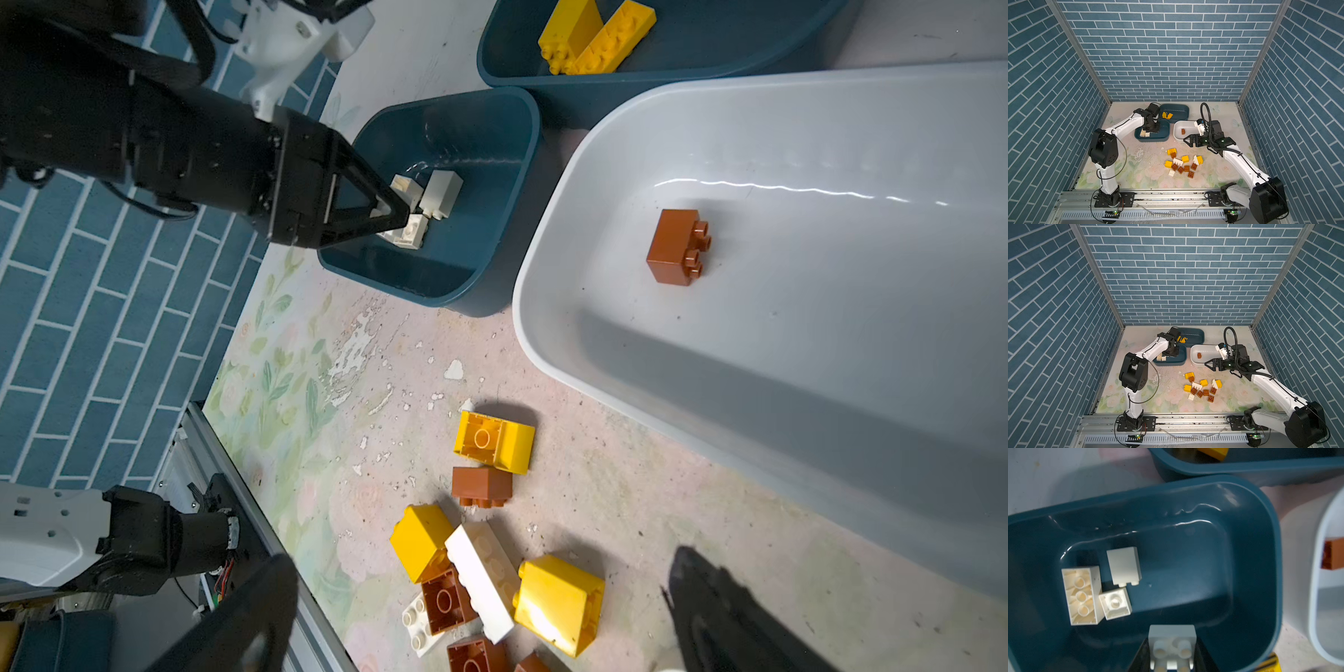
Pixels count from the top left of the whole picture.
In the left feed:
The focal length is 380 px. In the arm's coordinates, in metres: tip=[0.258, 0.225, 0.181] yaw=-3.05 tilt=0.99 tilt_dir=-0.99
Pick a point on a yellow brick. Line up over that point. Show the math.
Yellow brick: pixel (494, 441)
Going straight down, the gripper lands at: (640, 534)
Gap right in the image ≈ -0.088 m
Gap up in the image ≈ 0.054 m
Image right, in the arm's axes = (cos(yaw), sin(yaw)) = (cos(-3.05), sin(-3.05)) = (-0.996, -0.091)
Image up, in the arm's axes = (-sin(yaw), cos(yaw)) = (0.091, -0.996)
Move = gap right × image right + gap up × image up = -0.088 × (-0.996, -0.091) + 0.054 × (0.091, -0.996) = (0.093, -0.046) m
Target = tip + move = (0.258, 0.225) + (0.093, -0.046) = (0.351, 0.179) m
Distance to move = √(0.093² + (-0.046)²) = 0.104 m
Lined up to begin with (within 0.02 m)? 0.104 ≥ 0.02, so no
